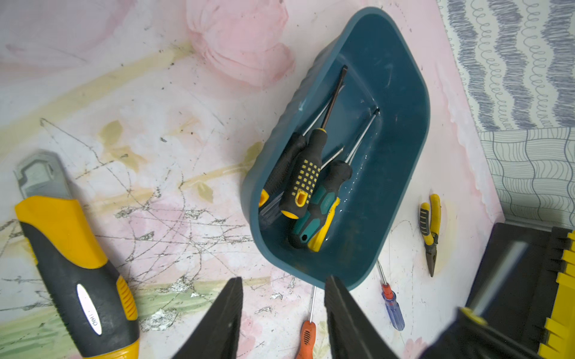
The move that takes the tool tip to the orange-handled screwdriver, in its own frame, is 0.031 meters right, 0.186 meters down and 0.082 meters forward.
